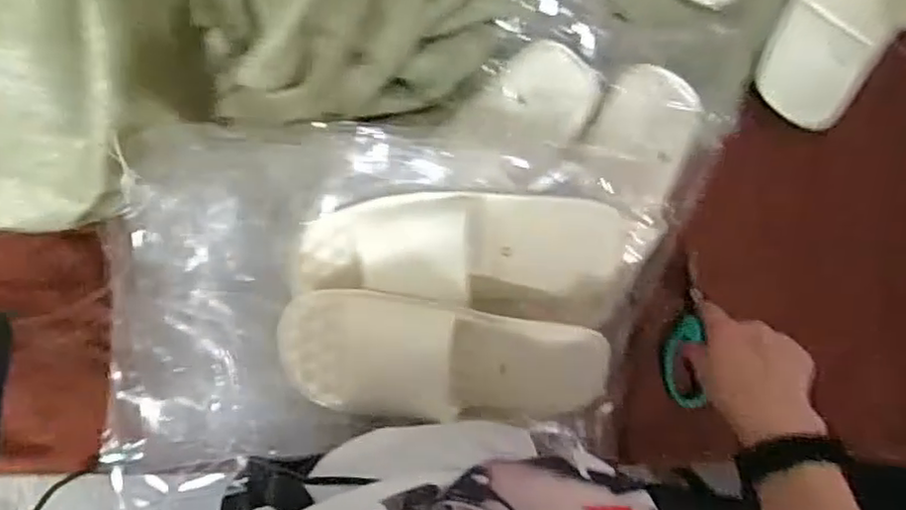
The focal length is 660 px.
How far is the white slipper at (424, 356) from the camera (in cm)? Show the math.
Opposite edges: (276, 337), (604, 393)
Actual size across the line of sight ≈ 27.5 cm
Apparent size = √((604 − 276)² + (393 − 337)²) = 333 px
Depth = focal length × actual size / apparent size = 660 × 27.5 / 333 = 54.5 cm
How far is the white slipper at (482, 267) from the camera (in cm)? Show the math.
Opposite edges: (304, 230), (622, 267)
Actual size across the line of sight ≈ 26.6 cm
Apparent size = √((622 − 304)² + (267 − 230)²) = 320 px
Depth = focal length × actual size / apparent size = 660 × 26.6 / 320 = 54.9 cm
